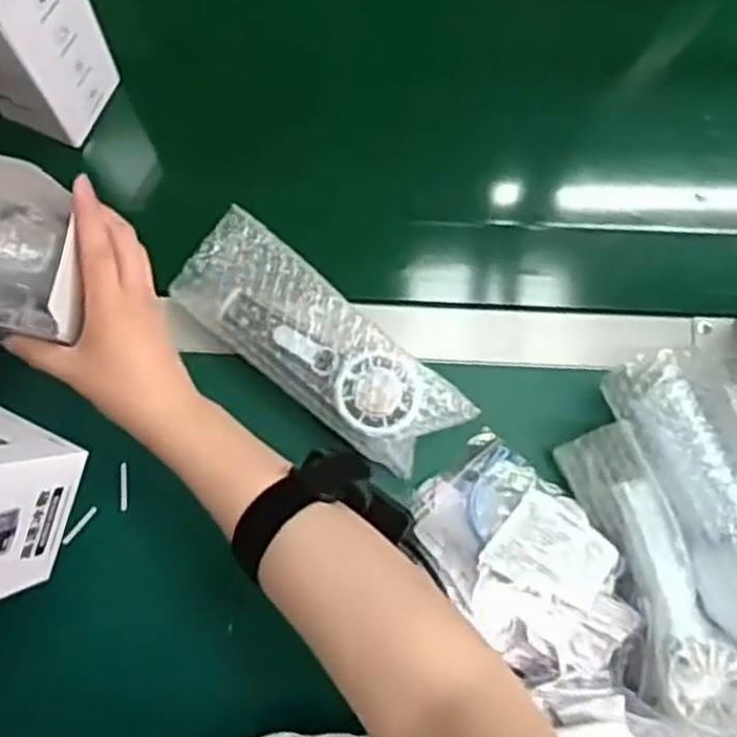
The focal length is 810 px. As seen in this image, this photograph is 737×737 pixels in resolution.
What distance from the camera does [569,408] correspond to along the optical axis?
0.595 m

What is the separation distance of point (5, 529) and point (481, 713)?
21.9 centimetres

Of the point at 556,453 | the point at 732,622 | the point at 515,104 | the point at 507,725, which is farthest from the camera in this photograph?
the point at 515,104

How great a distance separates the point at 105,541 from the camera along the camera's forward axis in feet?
1.855

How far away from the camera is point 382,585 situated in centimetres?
38.5

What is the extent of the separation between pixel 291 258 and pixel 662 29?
472mm

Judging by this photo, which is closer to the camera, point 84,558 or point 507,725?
point 507,725

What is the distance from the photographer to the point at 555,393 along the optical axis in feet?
1.961

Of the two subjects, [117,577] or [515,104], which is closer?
[117,577]

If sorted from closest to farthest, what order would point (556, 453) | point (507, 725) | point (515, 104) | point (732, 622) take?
point (507, 725) < point (732, 622) < point (556, 453) < point (515, 104)

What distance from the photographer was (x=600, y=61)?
2.613 feet

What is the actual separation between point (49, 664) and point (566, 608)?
342mm

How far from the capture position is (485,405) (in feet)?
2.013

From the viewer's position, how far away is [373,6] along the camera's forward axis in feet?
2.406

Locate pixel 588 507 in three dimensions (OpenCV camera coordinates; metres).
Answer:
(0.149, 0.094, 0.579)

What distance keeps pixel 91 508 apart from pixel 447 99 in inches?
19.96

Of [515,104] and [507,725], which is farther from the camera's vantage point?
[515,104]

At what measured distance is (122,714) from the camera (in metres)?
0.551

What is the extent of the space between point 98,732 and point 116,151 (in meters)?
0.504

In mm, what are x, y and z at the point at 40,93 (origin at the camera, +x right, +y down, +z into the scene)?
(-232, -194, 537)

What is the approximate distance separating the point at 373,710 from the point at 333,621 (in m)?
0.041

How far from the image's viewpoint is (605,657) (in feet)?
1.817

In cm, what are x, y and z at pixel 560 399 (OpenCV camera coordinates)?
(13.6, 2.1, 59.7)
